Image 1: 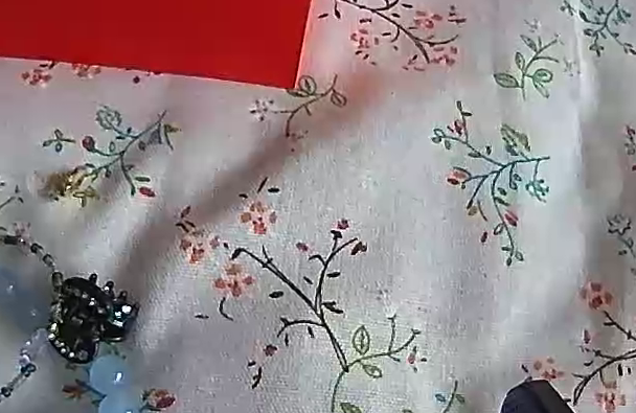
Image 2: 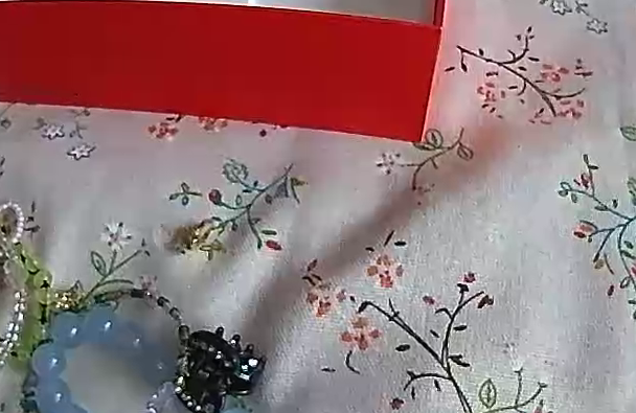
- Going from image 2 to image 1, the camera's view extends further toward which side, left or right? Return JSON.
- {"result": "right"}
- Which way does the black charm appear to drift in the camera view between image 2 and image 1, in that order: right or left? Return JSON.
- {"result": "left"}
